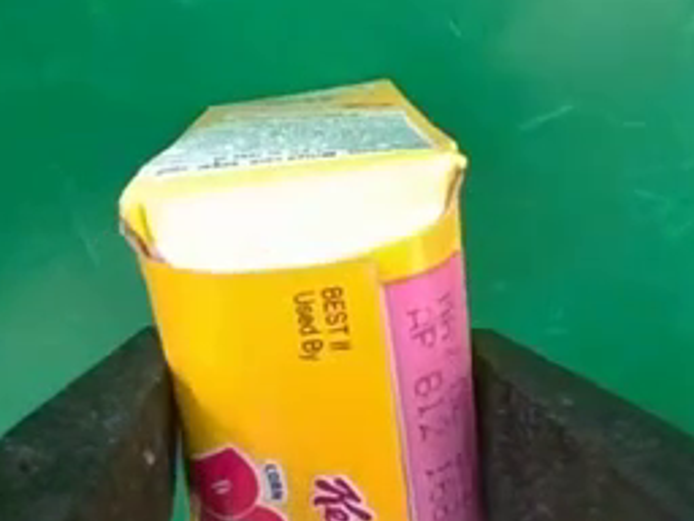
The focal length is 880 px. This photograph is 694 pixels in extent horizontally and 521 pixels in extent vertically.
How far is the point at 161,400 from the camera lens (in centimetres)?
8.9

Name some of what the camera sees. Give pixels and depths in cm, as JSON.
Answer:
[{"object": "yellow cereal box", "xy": [302, 421], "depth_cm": 8.8}]

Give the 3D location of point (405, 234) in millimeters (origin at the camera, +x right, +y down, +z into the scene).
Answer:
(5, -3, 86)

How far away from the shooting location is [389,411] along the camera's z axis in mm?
89

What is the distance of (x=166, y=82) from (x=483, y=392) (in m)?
0.12

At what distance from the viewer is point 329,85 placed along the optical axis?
0.20 metres

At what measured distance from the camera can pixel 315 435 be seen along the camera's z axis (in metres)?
0.09

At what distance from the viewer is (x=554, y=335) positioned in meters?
0.22

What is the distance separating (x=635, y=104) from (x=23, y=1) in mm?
142

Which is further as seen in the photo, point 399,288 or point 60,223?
point 60,223

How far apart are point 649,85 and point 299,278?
0.496 feet

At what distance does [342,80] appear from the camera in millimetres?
200

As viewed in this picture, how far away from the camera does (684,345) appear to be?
0.23 metres

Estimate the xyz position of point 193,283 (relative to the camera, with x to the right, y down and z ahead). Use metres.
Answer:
(-0.015, 0.002, 0.086)

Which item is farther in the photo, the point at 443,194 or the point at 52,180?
the point at 52,180

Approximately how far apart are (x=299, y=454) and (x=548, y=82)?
141 mm

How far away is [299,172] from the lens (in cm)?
9.0

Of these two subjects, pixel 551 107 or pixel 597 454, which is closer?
pixel 597 454
